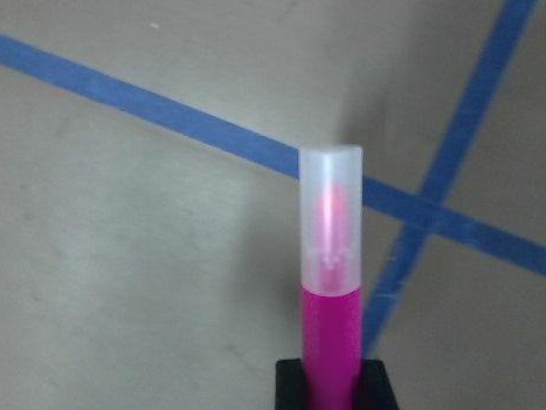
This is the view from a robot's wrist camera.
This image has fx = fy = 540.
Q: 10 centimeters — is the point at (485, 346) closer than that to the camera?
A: No
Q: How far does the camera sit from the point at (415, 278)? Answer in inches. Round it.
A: 8 inches
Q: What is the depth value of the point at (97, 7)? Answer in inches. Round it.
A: 7 inches
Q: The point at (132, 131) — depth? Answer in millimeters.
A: 193 millimeters
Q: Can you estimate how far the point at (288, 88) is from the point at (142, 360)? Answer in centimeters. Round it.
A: 12 centimeters
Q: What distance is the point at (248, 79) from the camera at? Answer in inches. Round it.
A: 7 inches
